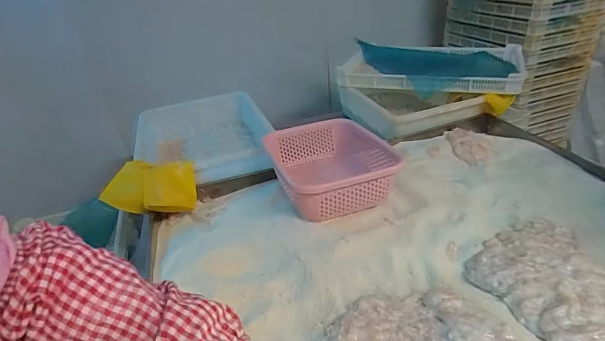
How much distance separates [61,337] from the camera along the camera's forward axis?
0.305m

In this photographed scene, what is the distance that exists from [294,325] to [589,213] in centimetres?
61.0

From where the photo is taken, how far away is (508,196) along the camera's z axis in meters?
0.736

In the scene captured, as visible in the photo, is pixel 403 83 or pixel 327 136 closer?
pixel 327 136

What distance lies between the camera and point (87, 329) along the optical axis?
308 mm

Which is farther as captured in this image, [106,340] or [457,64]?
[457,64]

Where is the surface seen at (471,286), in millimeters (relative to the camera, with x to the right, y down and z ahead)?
(276, 188, 577)

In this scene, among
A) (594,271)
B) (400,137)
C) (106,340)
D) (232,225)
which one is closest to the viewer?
(106,340)

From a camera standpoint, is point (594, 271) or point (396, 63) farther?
point (396, 63)

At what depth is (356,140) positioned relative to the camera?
862 millimetres

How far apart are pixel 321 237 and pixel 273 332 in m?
0.180

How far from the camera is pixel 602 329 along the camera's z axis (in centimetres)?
44.9

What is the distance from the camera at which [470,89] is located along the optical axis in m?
1.046

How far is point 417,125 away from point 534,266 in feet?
1.674

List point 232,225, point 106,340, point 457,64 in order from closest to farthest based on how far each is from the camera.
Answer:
point 106,340
point 232,225
point 457,64

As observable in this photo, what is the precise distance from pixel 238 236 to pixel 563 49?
5.973 feet

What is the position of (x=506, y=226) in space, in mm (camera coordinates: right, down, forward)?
(389, 106, 675)

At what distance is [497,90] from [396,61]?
34.1 centimetres

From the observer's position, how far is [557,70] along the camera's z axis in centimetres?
168.9

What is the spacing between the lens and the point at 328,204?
0.670 meters

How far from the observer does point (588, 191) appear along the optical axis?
75.4cm

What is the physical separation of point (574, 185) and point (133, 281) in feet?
2.838

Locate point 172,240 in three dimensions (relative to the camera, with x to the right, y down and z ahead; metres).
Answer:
(-0.270, 0.145, 0.739)
